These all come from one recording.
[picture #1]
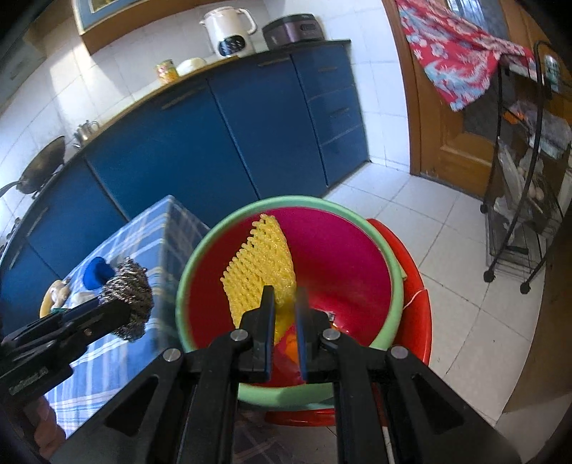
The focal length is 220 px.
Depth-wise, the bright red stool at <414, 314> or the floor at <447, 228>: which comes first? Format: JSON {"estimate": "bright red stool"}
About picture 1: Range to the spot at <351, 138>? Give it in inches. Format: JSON {"estimate_in": 43.0}
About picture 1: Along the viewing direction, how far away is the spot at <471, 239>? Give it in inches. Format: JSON {"estimate_in": 26.8}
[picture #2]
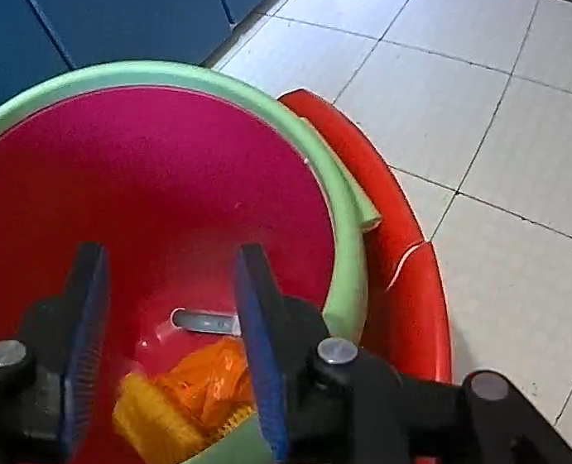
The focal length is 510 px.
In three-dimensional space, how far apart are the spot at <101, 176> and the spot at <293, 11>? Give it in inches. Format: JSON {"estimate_in": 38.4}
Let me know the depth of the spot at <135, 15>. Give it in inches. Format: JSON {"estimate_in": 34.0}
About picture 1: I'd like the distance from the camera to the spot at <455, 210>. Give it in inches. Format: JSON {"estimate_in": 31.9}
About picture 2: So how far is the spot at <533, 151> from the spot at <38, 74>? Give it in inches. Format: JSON {"estimate_in": 34.0}
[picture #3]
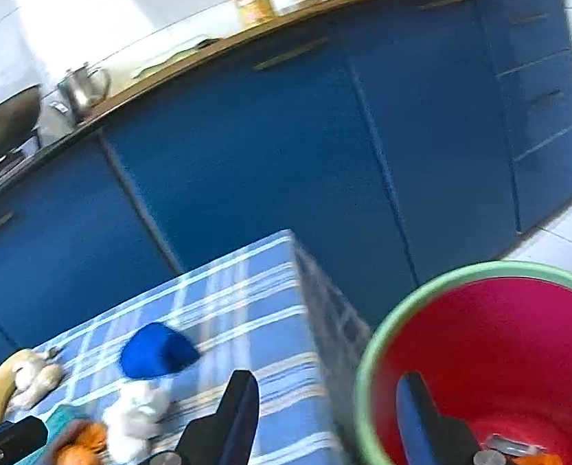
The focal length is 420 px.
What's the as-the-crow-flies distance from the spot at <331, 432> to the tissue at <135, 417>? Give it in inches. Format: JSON {"estimate_in": 6.4}
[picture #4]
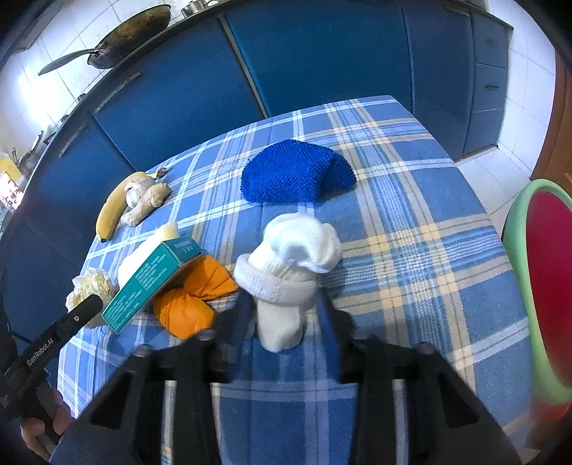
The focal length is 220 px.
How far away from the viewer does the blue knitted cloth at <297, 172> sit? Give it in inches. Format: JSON {"estimate_in": 6.0}
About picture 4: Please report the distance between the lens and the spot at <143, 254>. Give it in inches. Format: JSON {"estimate_in": 6.9}
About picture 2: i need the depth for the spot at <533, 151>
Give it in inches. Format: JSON {"estimate_in": 31.4}
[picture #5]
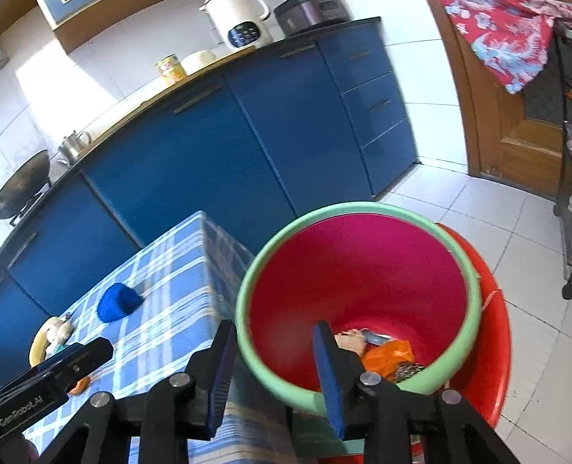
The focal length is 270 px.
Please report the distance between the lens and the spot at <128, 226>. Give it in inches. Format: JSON {"estimate_in": 26.1}
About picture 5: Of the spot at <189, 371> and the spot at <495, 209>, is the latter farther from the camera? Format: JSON {"estimate": true}
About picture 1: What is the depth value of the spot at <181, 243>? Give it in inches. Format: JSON {"estimate_in": 14.0}
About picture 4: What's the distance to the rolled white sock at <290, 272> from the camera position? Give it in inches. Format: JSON {"estimate_in": 4.3}
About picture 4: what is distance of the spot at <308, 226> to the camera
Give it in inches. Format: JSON {"estimate_in": 4.2}
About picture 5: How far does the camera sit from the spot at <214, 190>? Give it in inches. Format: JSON {"estimate_in": 30.7}
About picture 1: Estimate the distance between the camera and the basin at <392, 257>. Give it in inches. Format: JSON {"estimate_in": 8.0}
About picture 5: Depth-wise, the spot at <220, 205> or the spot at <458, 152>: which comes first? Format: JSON {"estimate": "spot at <220, 205>"}
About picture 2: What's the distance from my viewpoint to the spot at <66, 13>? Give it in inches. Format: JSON {"estimate_in": 29.3}
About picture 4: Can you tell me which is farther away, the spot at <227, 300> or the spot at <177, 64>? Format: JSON {"estimate": "spot at <177, 64>"}
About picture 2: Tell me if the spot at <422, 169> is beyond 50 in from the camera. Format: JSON {"estimate": false}
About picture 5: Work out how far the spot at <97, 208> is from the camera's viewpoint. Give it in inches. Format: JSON {"estimate_in": 23.7}
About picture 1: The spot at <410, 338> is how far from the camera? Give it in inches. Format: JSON {"estimate_in": 6.8}
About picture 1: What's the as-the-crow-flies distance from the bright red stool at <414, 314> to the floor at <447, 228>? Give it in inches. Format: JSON {"estimate_in": 32.6}
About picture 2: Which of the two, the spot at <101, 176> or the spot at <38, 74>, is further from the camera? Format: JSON {"estimate": "spot at <38, 74>"}
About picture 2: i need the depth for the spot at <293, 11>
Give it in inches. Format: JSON {"estimate_in": 45.1}
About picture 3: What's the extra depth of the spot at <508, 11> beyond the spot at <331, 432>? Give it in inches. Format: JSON {"estimate_in": 23.4}
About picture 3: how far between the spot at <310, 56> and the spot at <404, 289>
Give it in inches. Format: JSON {"estimate_in": 23.3}
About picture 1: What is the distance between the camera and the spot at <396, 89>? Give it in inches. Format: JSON {"estimate_in": 31.5}
